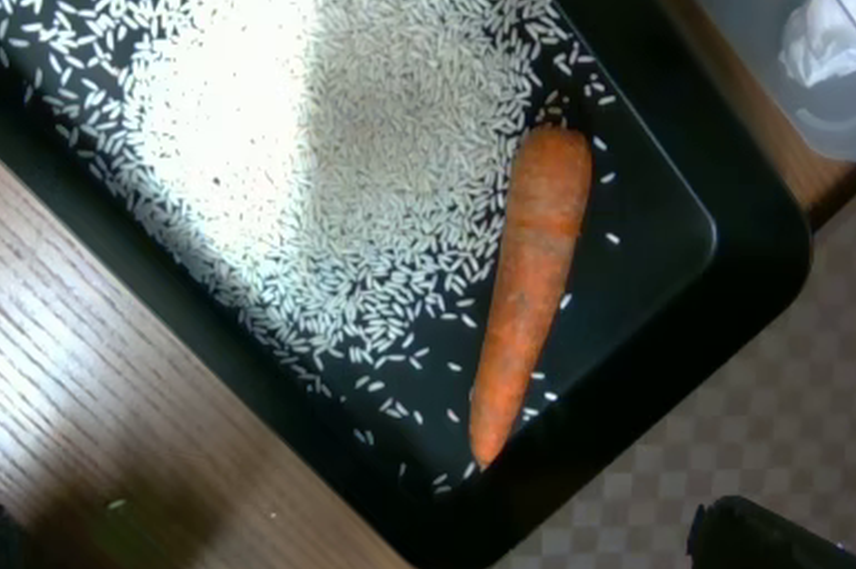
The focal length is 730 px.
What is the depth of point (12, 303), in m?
0.261
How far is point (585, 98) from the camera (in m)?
0.272
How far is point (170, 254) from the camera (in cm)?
26.2
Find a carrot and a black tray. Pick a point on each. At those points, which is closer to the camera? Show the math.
Carrot: pixel (552, 178), depth ≈ 24.9 cm
Black tray: pixel (681, 292), depth ≈ 29.2 cm
Comparison: 24.9 < 29.2
Closer: carrot
